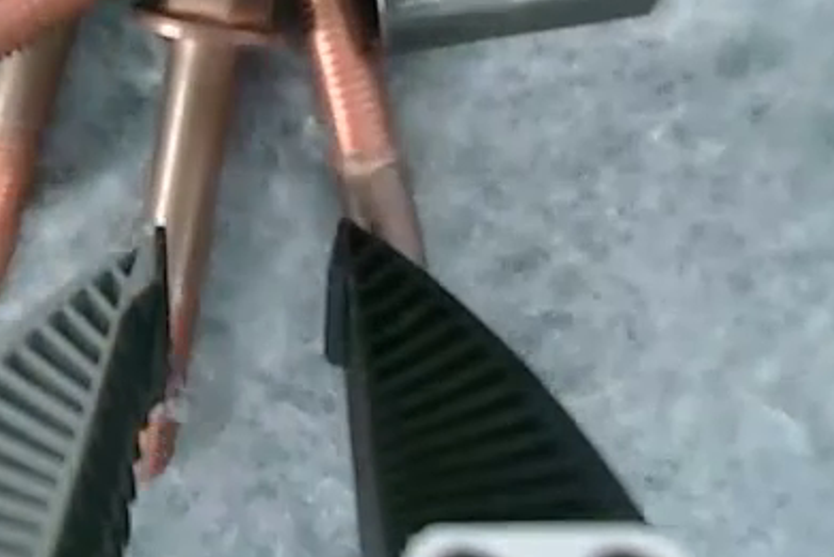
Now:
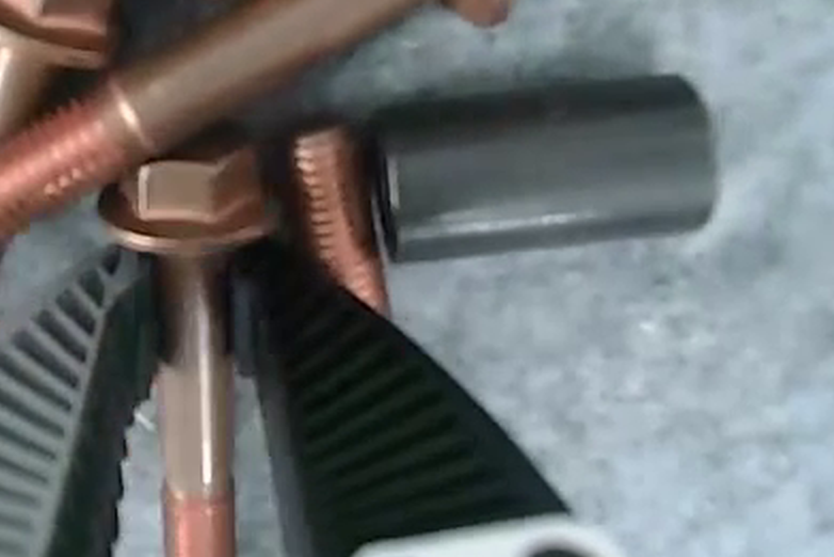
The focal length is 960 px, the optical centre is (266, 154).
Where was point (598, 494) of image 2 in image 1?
[627, 320]
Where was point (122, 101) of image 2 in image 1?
out of view
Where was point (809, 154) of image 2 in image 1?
out of view
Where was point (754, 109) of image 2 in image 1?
out of view
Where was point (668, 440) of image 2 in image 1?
[689, 257]
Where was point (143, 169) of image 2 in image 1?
out of view
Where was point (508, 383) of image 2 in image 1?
[527, 199]
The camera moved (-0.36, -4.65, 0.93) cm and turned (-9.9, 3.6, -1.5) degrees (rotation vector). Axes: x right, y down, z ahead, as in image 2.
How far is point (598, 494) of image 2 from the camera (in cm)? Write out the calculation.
Match in image 1: (627, 320)
Lens distortion: small
Without the rotation = (627, 320) rotated by (9.9, -3.6, 1.5) degrees = (553, 159)
Shift in y = 159 - 494 = -335 px
Pixels from centre = 159 - 154 = 5 px
Depth = (focal length × move down - pixels from centre × move ahead) / shift = (960 × (-4.65) - 5 × 0.93) / (-335) = (-4464 - 4.65) / (-335) = -4468.65 / (-335) = 13.3 cm
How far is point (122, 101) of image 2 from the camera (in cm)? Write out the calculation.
Match in image 1: out of view, so can't triangulate
Depth ≈ 9.6 cm
